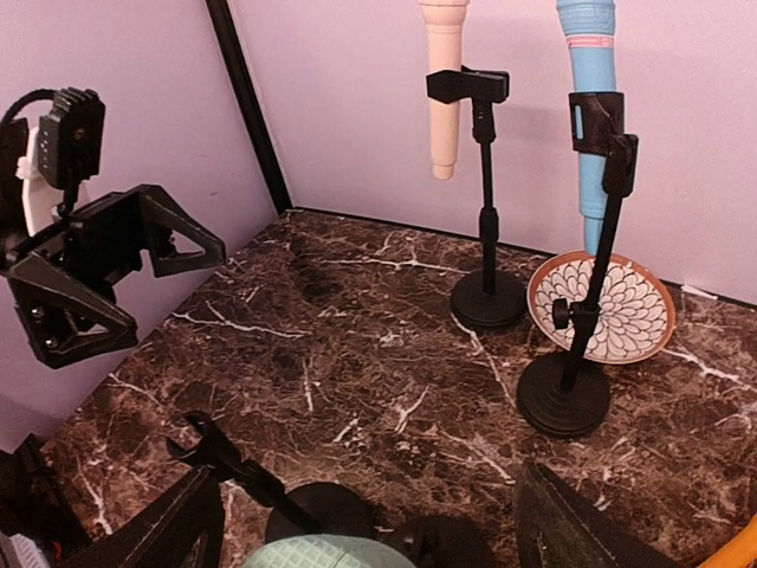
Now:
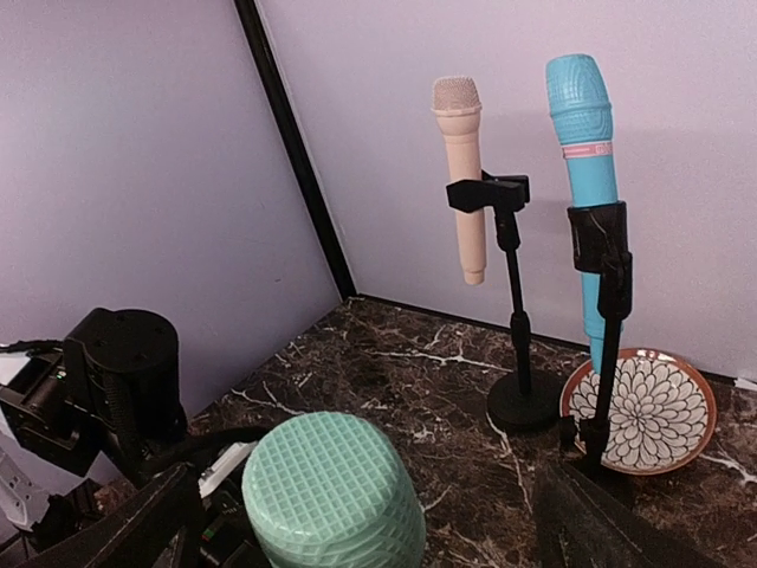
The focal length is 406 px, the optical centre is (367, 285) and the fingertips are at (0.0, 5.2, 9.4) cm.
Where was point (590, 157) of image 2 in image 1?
[596, 48]
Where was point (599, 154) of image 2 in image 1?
[604, 46]
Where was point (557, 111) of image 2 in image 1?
[565, 4]
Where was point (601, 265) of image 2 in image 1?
[609, 143]
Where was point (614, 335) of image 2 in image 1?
[614, 214]
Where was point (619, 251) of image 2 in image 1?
[623, 133]
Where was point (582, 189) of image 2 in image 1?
[586, 76]
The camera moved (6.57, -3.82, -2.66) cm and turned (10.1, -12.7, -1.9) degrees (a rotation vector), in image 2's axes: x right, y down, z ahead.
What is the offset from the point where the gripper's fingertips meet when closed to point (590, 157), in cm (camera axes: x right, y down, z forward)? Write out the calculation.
Same point in image 1: (596, 48)
Lens distortion: too large to triangulate
Estimated depth ≈ 22.9 cm
Right of the camera ≈ 14.6 cm
Down from the camera ≈ -8.3 cm
From the fingertips = (right, down, depth) - fingertips = (14.6, -8.3, 22.9) - (0.0, 5.2, 9.4) = (14.6, -13.5, 13.5) cm
Between the fingers? no
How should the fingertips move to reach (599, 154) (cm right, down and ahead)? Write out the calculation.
Same point in image 1: (604, 46)
Lens distortion: too large to triangulate
Estimated depth ≈ 22.6 cm
Right of the camera ≈ 15.1 cm
Down from the camera ≈ -8.5 cm
From the fingertips = (right, down, depth) - fingertips = (15.1, -8.5, 22.6) - (0.0, 5.2, 9.4) = (15.1, -13.7, 13.2) cm
Between the fingers? no
